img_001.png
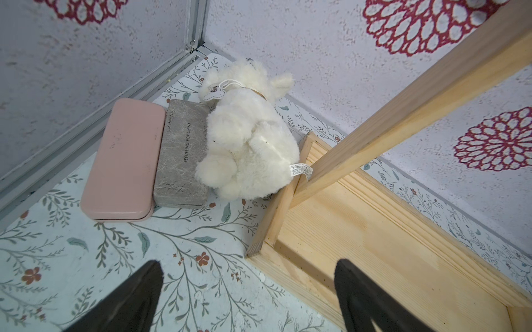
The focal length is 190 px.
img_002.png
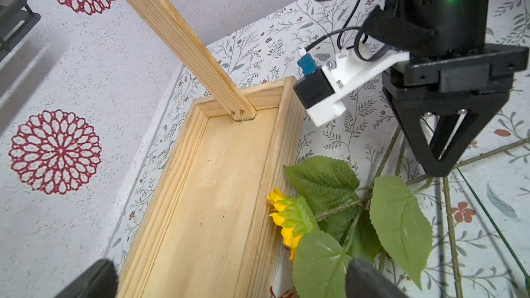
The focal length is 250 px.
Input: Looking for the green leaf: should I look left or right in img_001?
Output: Left
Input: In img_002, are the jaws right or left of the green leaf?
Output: Left
